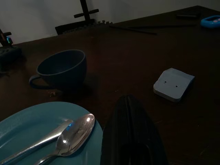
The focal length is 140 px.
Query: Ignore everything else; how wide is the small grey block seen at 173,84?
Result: 1.9 in
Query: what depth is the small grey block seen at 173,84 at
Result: 9.2 in
